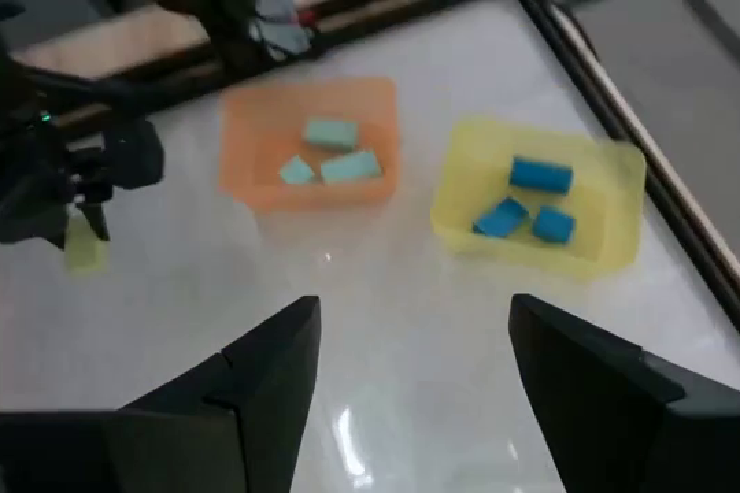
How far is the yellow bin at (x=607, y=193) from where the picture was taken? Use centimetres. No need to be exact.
48 cm
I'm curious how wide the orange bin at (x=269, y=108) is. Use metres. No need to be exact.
0.19 m
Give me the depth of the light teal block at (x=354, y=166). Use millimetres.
483 mm
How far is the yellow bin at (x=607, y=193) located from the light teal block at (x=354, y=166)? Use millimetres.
274 mm
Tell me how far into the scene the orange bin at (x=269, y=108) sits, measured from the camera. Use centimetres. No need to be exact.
51 cm
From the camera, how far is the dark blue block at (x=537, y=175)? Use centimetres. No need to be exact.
46 cm
